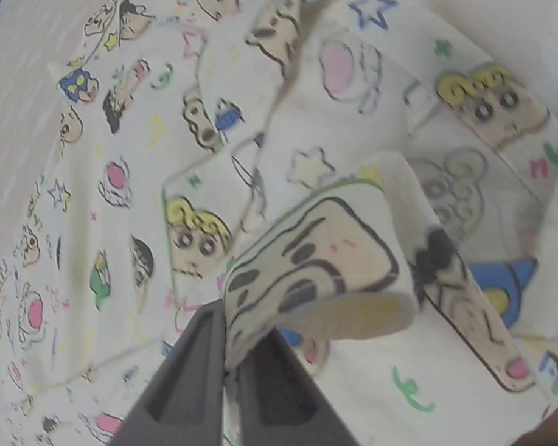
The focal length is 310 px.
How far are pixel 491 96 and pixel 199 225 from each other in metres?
0.156

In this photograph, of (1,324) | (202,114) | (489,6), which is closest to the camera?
(489,6)

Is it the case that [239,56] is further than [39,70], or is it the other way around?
[39,70]

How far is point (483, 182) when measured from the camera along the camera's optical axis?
127mm

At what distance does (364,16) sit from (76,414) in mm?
342

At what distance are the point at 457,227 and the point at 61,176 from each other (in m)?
0.316

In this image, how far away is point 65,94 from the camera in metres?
0.245

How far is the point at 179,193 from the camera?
0.172 metres

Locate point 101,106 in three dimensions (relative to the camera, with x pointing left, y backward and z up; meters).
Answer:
(0.152, -0.229, 0.095)

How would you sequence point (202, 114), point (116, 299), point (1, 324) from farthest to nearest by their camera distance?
1. point (1, 324)
2. point (116, 299)
3. point (202, 114)

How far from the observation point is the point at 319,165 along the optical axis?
15.5cm

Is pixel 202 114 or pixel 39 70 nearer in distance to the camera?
pixel 202 114

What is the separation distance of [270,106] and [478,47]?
10.7 centimetres

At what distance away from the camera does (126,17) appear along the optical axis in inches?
8.31

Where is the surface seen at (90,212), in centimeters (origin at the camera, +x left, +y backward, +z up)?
(16.0, -24.3, 0.3)

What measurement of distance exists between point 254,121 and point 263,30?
0.163 feet

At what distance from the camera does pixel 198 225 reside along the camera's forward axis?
0.559ft

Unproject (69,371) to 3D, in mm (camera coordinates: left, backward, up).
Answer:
(174, -238, -142)

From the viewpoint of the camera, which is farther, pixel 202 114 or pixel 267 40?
pixel 202 114

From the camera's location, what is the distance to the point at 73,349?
24.0 cm

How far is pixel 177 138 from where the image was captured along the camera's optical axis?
185 millimetres

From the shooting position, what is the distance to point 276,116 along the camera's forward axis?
163 mm

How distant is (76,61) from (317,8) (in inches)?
10.72
